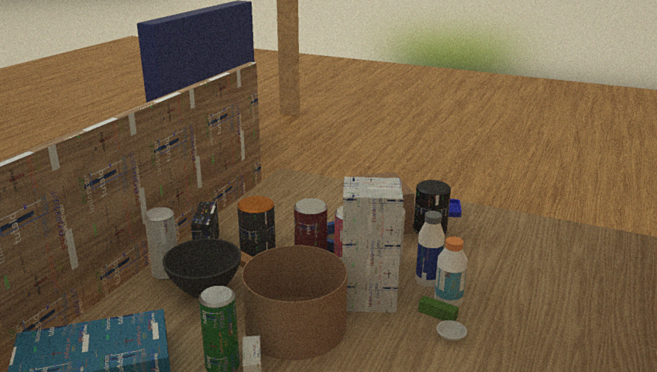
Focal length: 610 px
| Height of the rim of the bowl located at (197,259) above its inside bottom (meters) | 0.065 |
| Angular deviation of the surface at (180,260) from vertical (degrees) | 26 |
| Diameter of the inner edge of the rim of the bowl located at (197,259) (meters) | 0.132 |
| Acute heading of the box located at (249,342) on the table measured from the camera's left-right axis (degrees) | 83 |
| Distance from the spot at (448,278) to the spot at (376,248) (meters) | 0.150 |
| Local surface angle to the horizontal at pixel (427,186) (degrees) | 0 |
